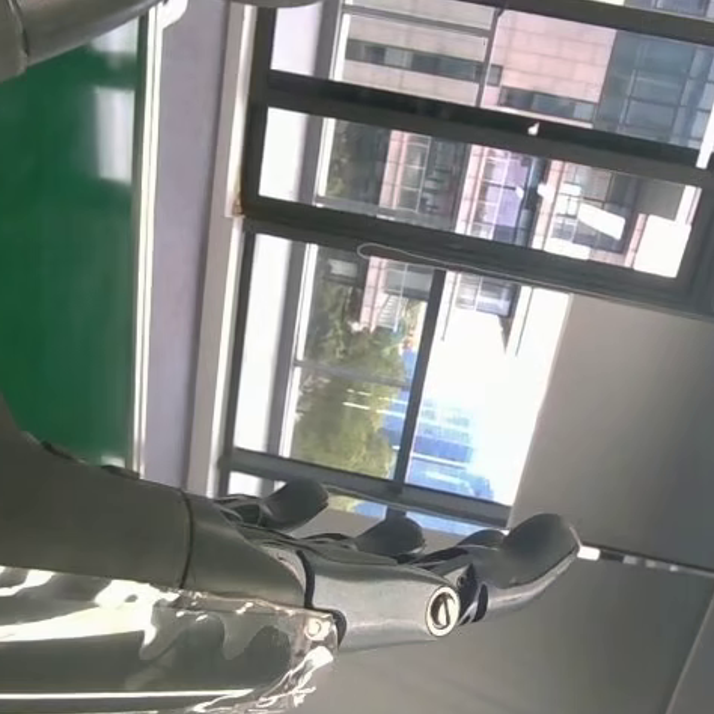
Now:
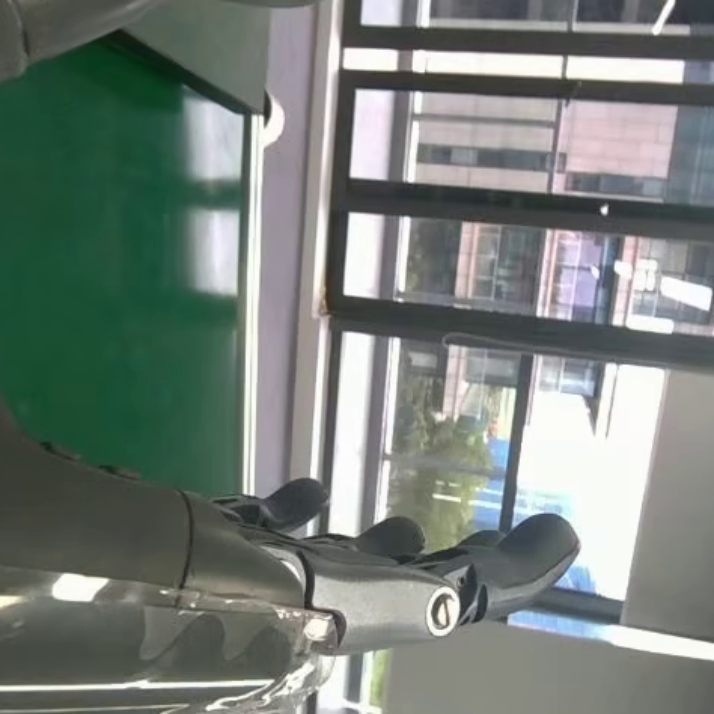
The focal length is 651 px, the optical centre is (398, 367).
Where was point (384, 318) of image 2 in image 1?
[302, 223]
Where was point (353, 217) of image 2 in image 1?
[273, 113]
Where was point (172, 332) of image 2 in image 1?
[60, 218]
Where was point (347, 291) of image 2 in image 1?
[263, 191]
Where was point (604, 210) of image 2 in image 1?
[533, 130]
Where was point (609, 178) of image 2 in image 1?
[542, 97]
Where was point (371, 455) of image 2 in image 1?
[282, 361]
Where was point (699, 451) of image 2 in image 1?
[595, 373]
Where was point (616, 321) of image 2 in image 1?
[536, 244]
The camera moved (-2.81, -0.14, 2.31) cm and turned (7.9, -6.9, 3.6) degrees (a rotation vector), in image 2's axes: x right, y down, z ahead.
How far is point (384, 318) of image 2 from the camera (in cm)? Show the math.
Match in image 1: (302, 223)
Lens distortion: small
Corrected for the turn = (302, 223) rotated by (-7.9, 6.9, -3.6) degrees = (376, 320)
Disparity in x = 376 − 384 = -8 px, too small to triangulate
Estimated depth ≈ 239.0 cm
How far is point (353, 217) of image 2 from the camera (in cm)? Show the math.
Match in image 1: (273, 113)
Lens distortion: small
Corrected for the turn = (273, 113) rotated by (-7.9, 6.9, -3.6) degrees = (344, 220)
Disparity in x = 344 − 353 = -9 px, too small to triangulate
Estimated depth ≈ 238.1 cm
